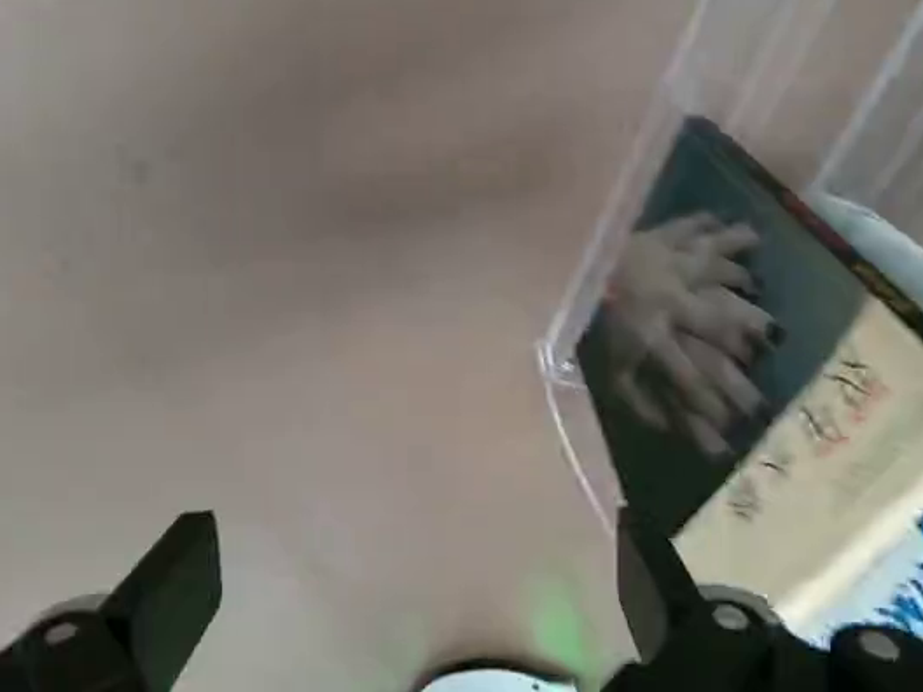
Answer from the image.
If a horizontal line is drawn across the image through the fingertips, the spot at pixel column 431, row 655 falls below it.
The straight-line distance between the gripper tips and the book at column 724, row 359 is 18.8 centimetres.
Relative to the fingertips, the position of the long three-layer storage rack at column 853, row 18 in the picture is higher.
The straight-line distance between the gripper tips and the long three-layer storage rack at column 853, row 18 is 31.6 centimetres.
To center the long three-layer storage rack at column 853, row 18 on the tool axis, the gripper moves 19.7 centimetres to the right and 15.8 centimetres up.
